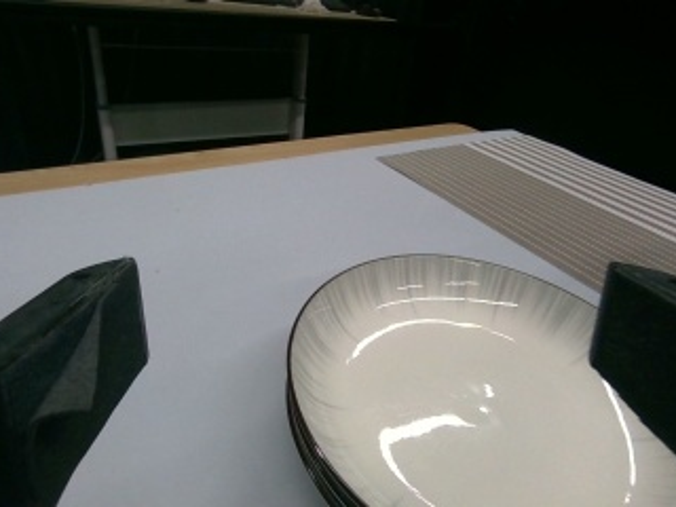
**Tell me the distance between the surface at (x=440, y=360) and the surface at (x=47, y=269).**
Around 25.9 cm.

**Guess how far the surface at (x=47, y=269) is from the lens.**
It's roughly 29.8 cm from the lens.

**If you measured straight from the surface at (x=497, y=396) to the surface at (x=260, y=366) with a ruler, what would you get?**
Roughly 12.7 cm in a straight line.

**What depth does the camera see the surface at (x=448, y=455) at?**
It's 21.0 cm away.

**Which is the more faraway one, the surface at (x=440, y=360) or the surface at (x=387, y=465)?**
The surface at (x=440, y=360).

**Who's closer to the camera, the surface at (x=497, y=396) or the surface at (x=448, y=115)?**
The surface at (x=497, y=396) is in front.

**Given 60 cm, is the surface at (x=260, y=366) nearer the camera than that?**
yes

**Distance, the surface at (x=448, y=455) to the surface at (x=448, y=115)?**
They're about 119.4 cm apart.

